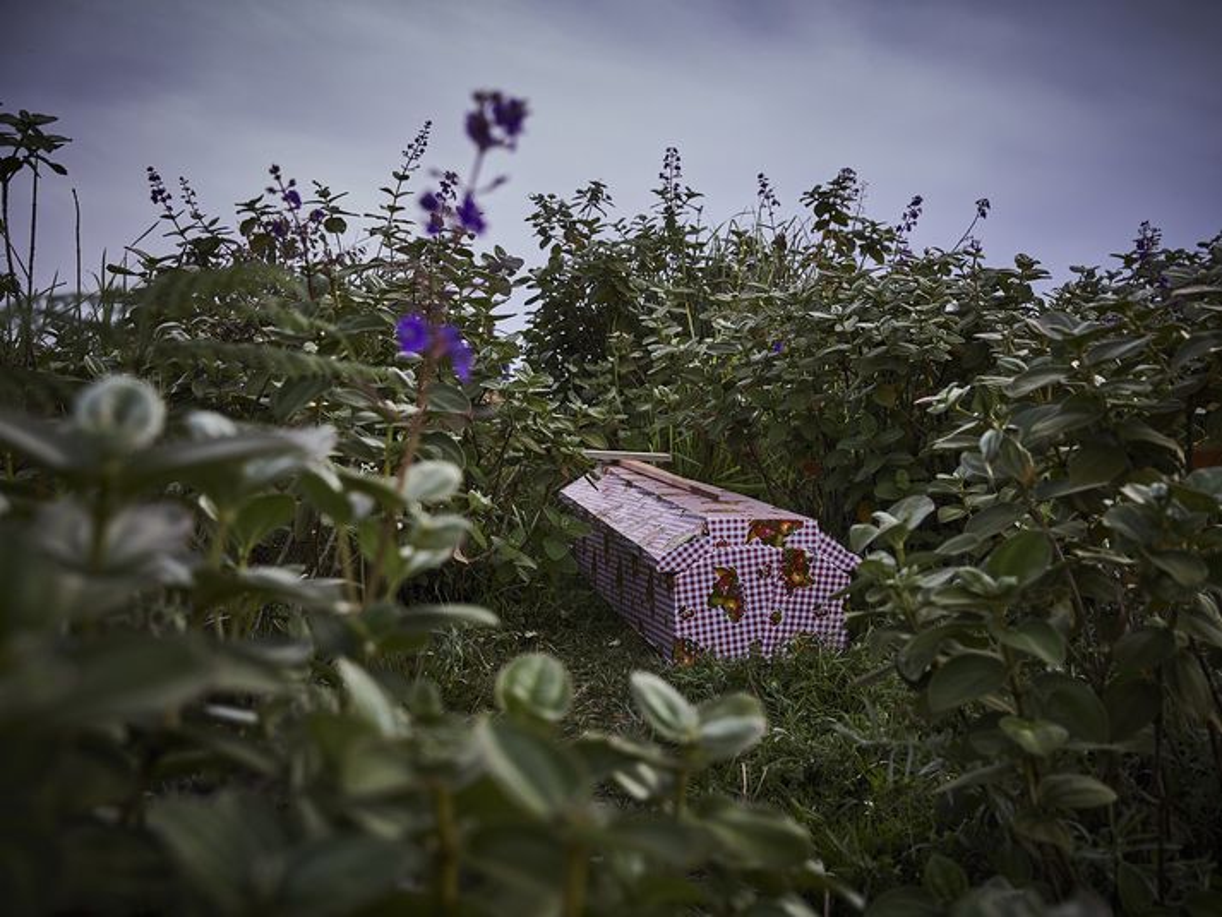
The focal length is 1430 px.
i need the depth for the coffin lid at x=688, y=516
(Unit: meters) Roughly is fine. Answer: 3.06 meters
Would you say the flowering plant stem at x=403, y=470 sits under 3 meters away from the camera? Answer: yes
